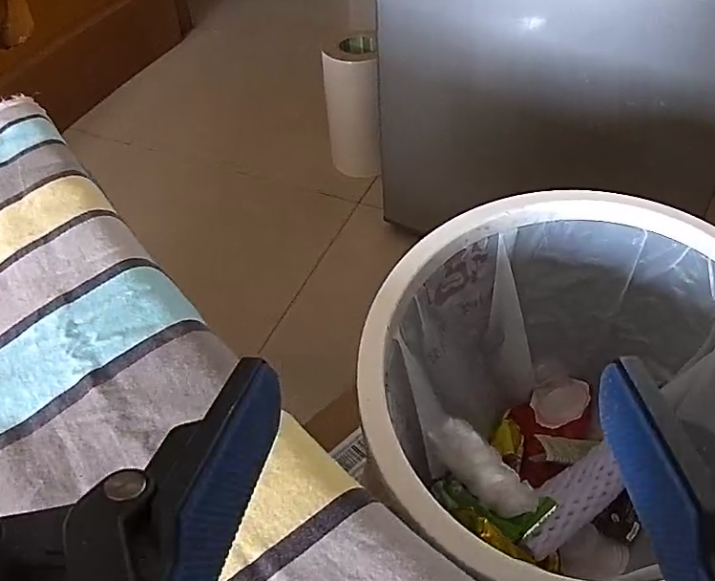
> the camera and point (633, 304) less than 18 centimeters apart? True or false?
false
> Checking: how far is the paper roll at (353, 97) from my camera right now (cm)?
Roughly 97.5 centimeters.
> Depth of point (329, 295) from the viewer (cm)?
Maybe 92.0 centimeters.
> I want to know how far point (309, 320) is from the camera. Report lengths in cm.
It's roughly 89.3 centimeters from the lens.
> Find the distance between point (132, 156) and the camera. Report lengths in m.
The depth is 1.220 meters.
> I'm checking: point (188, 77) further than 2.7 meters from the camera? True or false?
false
